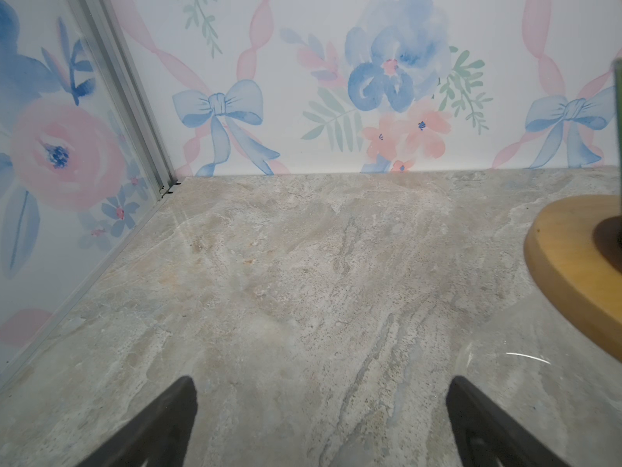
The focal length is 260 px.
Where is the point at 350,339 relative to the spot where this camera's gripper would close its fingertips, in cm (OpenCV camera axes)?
(2.9, 2.8, 11.8)

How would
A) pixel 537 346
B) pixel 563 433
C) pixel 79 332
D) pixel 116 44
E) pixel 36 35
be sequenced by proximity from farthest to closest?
pixel 116 44 → pixel 36 35 → pixel 79 332 → pixel 537 346 → pixel 563 433

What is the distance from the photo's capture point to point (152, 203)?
0.481 metres

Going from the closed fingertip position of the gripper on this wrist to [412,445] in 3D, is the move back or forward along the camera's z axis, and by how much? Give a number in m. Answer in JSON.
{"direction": "forward", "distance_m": 0.061}

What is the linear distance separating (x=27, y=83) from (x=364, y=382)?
43.5 centimetres

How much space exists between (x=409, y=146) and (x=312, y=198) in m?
0.203

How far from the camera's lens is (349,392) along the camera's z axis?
7.08 inches

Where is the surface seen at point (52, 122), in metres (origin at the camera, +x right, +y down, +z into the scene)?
(-0.297, -0.120, 0.321)

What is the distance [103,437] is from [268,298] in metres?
0.136

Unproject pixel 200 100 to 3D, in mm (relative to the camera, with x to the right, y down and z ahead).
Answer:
(-175, -197, 433)

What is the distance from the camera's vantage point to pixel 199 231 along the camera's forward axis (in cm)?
33.9

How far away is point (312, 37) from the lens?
37.9cm

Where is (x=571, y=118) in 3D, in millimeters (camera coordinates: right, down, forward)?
(429, -176, 411)

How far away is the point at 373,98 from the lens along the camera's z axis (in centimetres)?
41.3

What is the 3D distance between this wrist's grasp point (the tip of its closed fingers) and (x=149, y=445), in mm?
52

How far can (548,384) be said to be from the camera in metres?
0.173

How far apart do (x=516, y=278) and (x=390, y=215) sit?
14.9cm

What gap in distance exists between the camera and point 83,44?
0.362 m

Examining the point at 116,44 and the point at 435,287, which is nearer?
the point at 435,287

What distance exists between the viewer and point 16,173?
28.4cm

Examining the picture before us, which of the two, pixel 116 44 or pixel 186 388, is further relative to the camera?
pixel 116 44

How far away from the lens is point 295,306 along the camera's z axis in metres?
0.240

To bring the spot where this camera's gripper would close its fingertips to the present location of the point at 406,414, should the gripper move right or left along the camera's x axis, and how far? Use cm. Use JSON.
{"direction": "right", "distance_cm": 5.9}

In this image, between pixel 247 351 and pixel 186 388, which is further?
pixel 247 351

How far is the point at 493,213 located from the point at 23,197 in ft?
1.767

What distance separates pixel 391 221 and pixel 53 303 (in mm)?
406

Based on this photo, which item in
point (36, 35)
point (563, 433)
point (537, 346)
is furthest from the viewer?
point (36, 35)
